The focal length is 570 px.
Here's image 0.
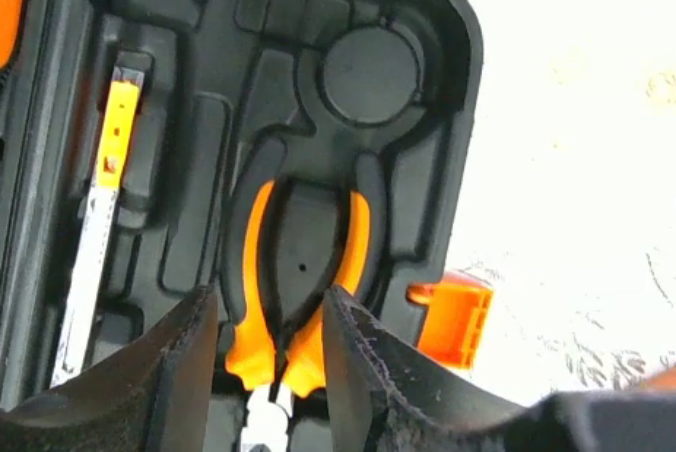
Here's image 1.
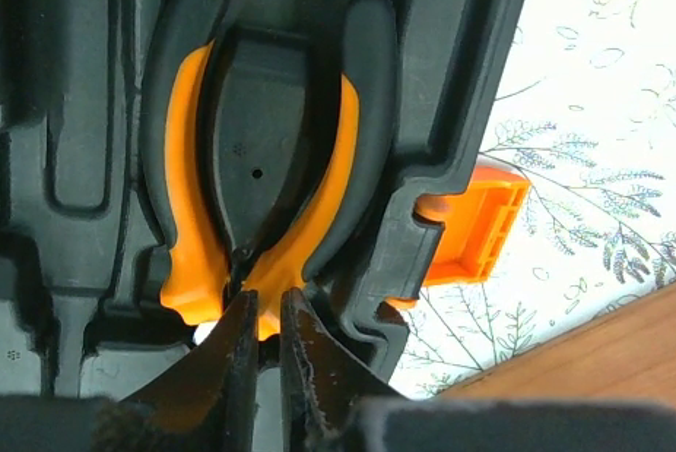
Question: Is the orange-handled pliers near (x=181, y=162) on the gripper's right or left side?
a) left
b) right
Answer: a)

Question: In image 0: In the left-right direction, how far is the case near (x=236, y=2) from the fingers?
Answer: Left: 13 mm

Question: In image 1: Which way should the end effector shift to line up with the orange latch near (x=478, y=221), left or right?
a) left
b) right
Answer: b)

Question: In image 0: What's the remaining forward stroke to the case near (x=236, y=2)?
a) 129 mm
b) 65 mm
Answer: a)

